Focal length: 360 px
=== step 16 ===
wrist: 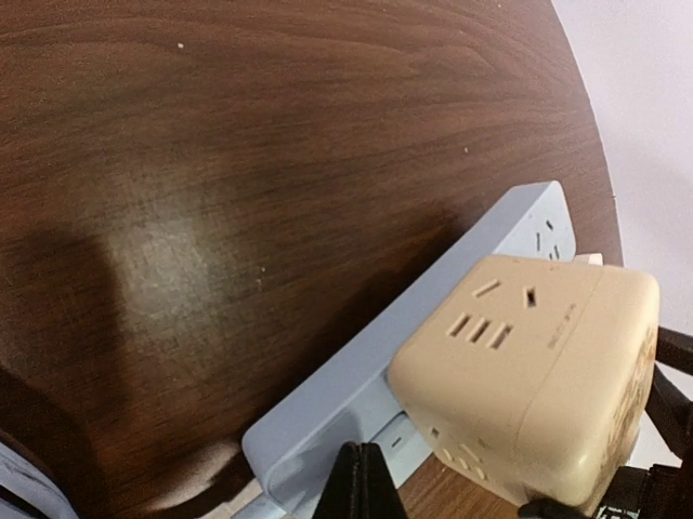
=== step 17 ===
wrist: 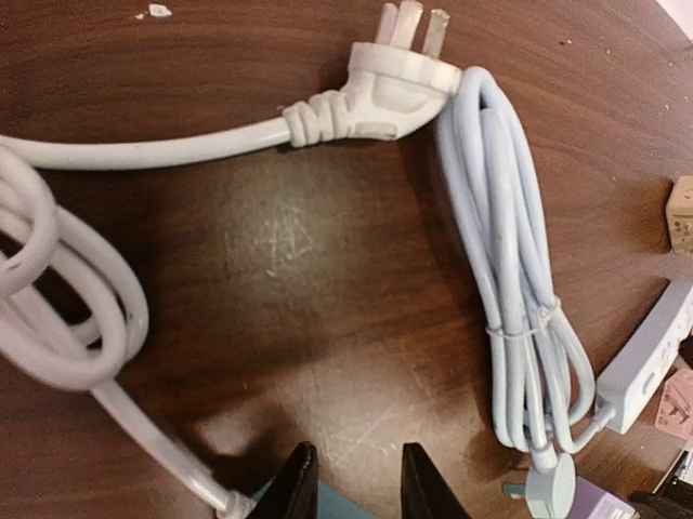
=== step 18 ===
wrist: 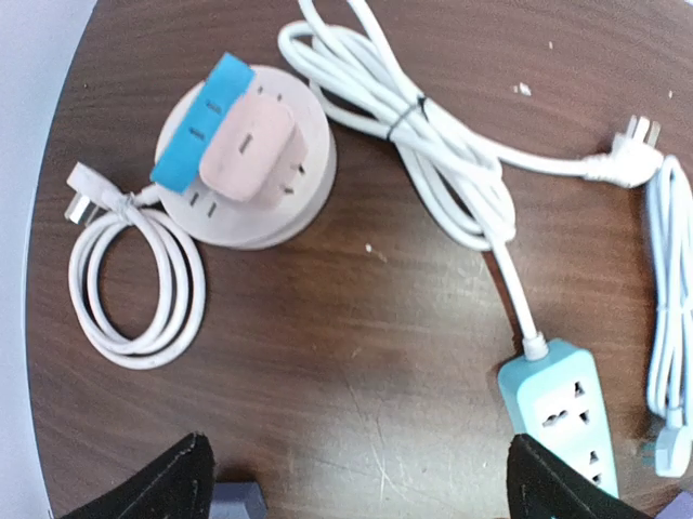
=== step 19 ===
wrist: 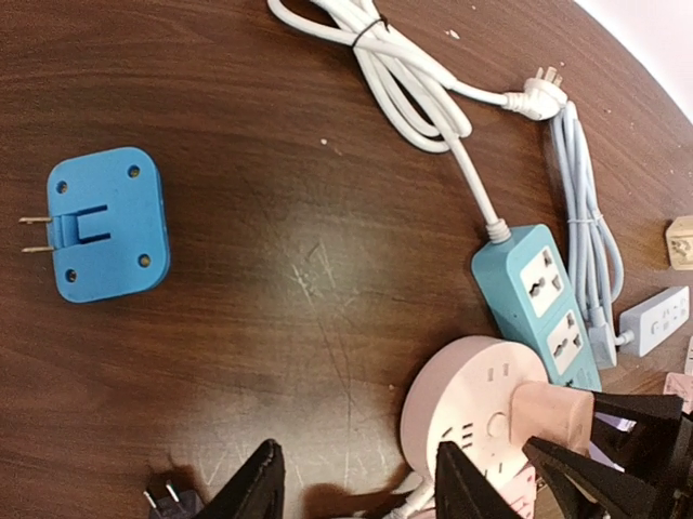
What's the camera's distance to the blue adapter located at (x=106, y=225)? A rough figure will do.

0.13 meters

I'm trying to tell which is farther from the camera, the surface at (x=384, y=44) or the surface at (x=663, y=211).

the surface at (x=663, y=211)

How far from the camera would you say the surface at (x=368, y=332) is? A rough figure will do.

0.19 meters

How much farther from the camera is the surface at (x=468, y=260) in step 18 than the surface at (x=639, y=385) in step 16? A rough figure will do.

0.13 meters

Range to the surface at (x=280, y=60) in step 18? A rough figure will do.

0.20 meters

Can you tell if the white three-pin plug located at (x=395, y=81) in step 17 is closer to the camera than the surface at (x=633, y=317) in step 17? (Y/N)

Y

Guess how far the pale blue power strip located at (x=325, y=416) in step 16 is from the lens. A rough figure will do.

0.09 meters

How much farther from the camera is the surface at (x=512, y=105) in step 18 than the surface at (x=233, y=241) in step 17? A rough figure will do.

0.09 meters

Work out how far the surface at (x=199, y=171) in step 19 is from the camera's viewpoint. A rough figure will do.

0.16 meters

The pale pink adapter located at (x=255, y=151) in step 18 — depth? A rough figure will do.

0.13 meters

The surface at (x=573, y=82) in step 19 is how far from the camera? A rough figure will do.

0.28 meters

